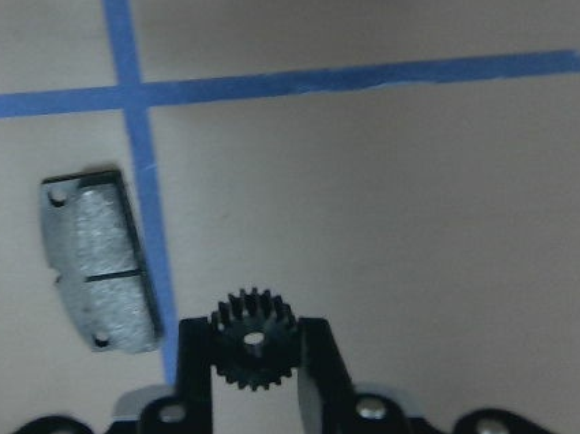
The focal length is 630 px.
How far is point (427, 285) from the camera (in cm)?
29.1
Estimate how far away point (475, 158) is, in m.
0.267
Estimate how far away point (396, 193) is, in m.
0.272
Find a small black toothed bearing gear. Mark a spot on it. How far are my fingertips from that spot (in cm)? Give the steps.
Where the fingertips would meet: at (253, 357), depth ≈ 16.0 cm
Small black toothed bearing gear: at (262, 320), depth ≈ 14.8 cm
Ahead = object depth − fingertip depth = 14.8 − 16.0 = -1.2 cm
Right of the fingertips ≈ 0.1 cm
Down from the fingertips ≈ -1.3 cm
Straight-line distance = √(ahead² + right² + down²) = √((-1.2)² + 0.1² + (-1.3)²) = 1.8 cm
